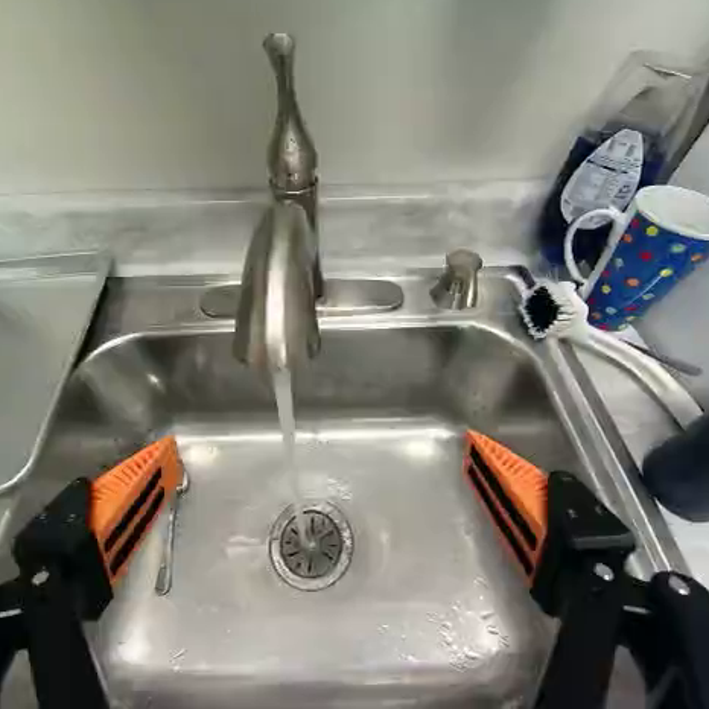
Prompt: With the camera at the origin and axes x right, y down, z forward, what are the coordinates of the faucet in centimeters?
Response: [-2.1, -4.1, 20.5]

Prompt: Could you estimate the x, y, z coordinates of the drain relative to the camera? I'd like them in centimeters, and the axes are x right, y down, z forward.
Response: [-1.3, 28.2, 48.7]

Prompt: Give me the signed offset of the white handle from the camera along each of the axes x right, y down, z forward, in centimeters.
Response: [29.4, -14.6, 36.1]

